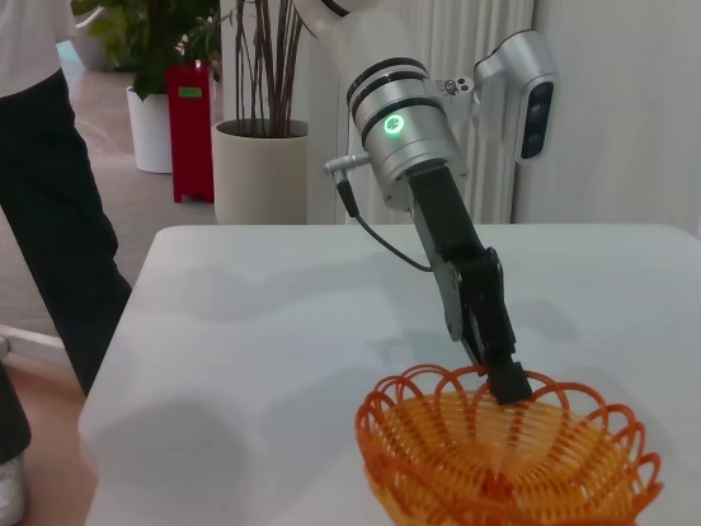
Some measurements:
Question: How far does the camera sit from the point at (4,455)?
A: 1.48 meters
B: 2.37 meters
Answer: A: 1.48 meters

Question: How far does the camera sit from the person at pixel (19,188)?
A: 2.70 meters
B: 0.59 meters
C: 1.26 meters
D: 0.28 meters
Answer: C: 1.26 meters

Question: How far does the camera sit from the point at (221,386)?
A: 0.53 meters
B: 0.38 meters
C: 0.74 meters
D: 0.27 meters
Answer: A: 0.53 meters

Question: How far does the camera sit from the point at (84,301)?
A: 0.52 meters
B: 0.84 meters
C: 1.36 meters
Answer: C: 1.36 meters

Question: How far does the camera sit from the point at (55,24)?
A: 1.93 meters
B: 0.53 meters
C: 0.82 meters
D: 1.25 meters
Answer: D: 1.25 meters

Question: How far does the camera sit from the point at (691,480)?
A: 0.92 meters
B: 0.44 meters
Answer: B: 0.44 meters

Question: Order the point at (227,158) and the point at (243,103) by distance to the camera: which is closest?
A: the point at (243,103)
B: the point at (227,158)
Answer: B: the point at (227,158)

